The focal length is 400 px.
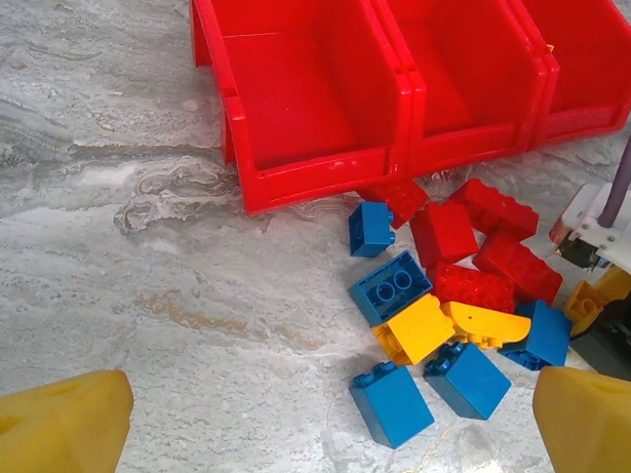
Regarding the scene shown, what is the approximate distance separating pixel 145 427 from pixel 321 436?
0.350 ft

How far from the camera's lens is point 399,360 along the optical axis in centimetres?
26.9

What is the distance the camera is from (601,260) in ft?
0.787

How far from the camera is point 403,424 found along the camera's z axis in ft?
0.775

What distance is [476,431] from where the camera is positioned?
0.276 meters

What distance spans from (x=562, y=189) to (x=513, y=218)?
10.5cm

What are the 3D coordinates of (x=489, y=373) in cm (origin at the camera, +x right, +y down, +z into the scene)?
(11.5, 9.0, 25.9)

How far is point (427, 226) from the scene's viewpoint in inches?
11.66

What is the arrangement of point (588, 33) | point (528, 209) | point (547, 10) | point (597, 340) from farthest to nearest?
point (547, 10) → point (588, 33) → point (528, 209) → point (597, 340)

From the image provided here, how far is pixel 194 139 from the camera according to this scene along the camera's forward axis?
30.4 centimetres

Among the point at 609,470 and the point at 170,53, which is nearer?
the point at 609,470

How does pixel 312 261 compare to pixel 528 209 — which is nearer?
pixel 312 261

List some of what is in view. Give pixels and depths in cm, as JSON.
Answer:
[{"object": "containers", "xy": [320, 173], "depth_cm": 27.1}]

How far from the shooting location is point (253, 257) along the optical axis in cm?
28.4

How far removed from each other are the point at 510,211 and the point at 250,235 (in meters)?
0.199

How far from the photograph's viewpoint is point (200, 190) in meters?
0.292

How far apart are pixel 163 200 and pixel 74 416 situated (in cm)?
22.4

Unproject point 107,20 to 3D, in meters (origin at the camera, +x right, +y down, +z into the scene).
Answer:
(-0.165, -0.172, 0.322)
